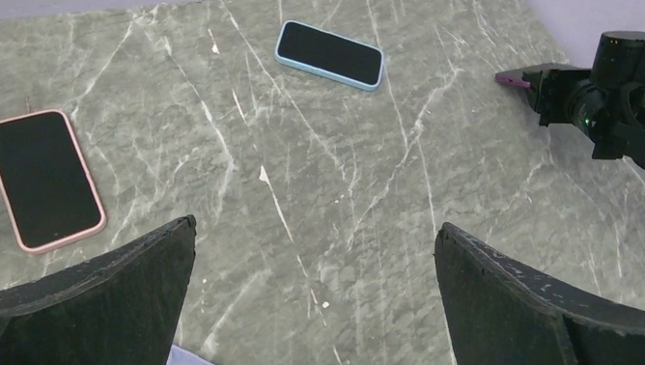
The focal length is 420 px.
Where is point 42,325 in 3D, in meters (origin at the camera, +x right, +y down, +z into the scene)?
(-0.048, 0.024, 0.072)

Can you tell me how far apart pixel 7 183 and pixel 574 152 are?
0.74 m

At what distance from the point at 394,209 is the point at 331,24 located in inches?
11.92

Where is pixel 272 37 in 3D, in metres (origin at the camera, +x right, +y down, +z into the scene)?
(-0.069, -0.205, 0.587)

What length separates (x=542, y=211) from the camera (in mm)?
567

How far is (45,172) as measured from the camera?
1.389 feet

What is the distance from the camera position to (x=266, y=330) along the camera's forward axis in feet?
1.37

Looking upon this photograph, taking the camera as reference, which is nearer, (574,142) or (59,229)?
(59,229)

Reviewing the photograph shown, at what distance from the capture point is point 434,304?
0.47 m

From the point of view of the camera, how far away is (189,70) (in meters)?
0.53

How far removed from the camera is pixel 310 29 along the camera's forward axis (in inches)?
23.46

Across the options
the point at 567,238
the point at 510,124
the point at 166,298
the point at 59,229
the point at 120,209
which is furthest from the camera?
the point at 510,124

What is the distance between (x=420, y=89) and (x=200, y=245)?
0.38 m

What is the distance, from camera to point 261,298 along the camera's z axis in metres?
0.43

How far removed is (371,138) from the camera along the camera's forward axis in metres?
0.55

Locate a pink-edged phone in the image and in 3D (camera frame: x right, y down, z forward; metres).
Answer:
(43, 179), at (-0.278, -0.003, 0.420)

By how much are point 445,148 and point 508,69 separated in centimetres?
22.3

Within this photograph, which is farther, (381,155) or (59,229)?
(381,155)
